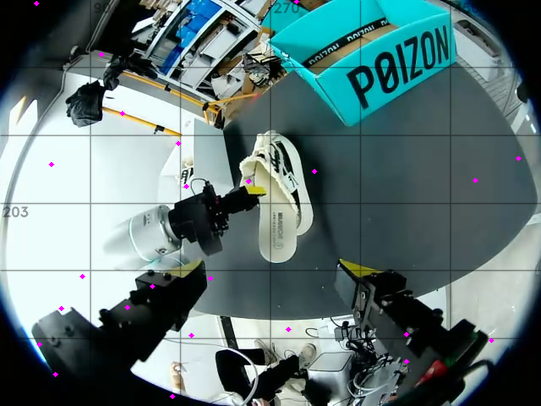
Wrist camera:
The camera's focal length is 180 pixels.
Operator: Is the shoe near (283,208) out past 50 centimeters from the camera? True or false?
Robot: False.
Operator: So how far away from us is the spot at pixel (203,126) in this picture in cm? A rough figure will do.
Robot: Approx. 58 centimeters.
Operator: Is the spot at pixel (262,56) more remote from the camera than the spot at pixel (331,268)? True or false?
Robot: True.
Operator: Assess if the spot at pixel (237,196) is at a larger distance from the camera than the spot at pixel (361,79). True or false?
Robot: True.
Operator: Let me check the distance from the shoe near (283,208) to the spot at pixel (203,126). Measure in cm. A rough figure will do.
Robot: Approx. 47 centimeters.
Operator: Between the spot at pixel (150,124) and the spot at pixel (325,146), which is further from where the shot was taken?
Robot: The spot at pixel (150,124).
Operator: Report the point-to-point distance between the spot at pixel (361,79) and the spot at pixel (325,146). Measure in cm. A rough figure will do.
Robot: Approx. 17 centimeters.
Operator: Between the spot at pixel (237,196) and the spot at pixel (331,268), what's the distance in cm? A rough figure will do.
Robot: Approx. 23 centimeters.
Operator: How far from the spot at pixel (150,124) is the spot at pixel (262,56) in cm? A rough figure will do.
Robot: Approx. 122 centimeters.
